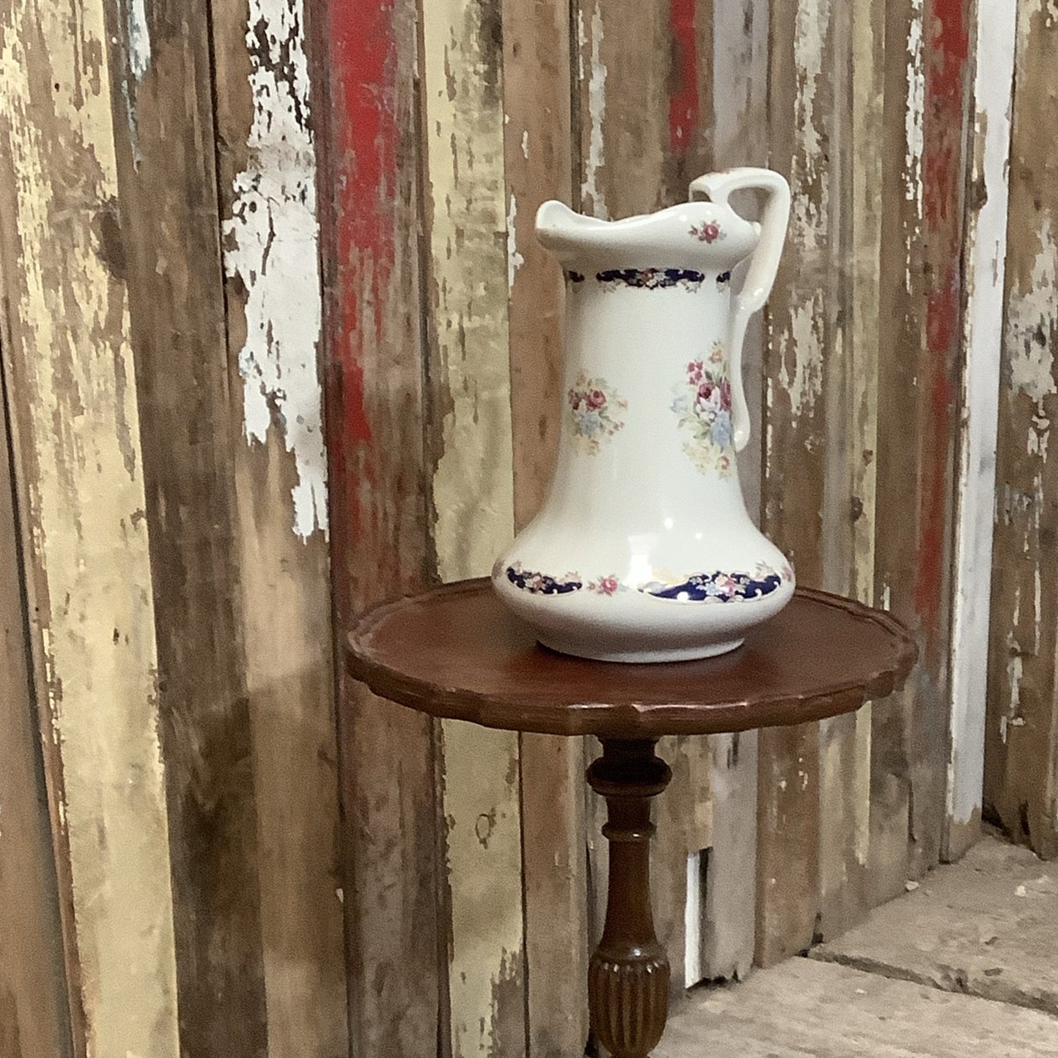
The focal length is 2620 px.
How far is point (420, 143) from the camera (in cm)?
180.4
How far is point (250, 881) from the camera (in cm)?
179.9
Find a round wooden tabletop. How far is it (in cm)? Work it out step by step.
Position in the image: (627, 700)
Edge pixels: (352, 666), (906, 671)
Size in pixels = √((906 − 352)² + (671 − 666)²) = 554 px
Real size ≈ 32.7 cm
Depth = focal length × real size ÷ size in pixels = 2620 × 32.7 ÷ 554 = 154.6 cm
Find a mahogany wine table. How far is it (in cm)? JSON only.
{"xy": [630, 954], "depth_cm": 167.7}
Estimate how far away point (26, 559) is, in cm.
160.9
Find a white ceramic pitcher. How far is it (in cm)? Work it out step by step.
Position in the image: (652, 433)
Edge pixels: (628, 660), (696, 182)
Size in pixels = √((696 − 628)² + (660 − 182)²) = 483 px
Real size ≈ 28.8 cm
Depth = focal length × real size ÷ size in pixels = 2620 × 28.8 ÷ 483 = 156.2 cm
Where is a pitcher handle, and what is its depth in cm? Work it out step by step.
Position in the image: (755, 267)
Edge pixels: (739, 450), (755, 168)
Size in pixels = √((755 − 739)² + (450 − 168)²) = 282 px
Real size ≈ 17.5 cm
Depth = focal length × real size ÷ size in pixels = 2620 × 17.5 ÷ 282 = 162.6 cm
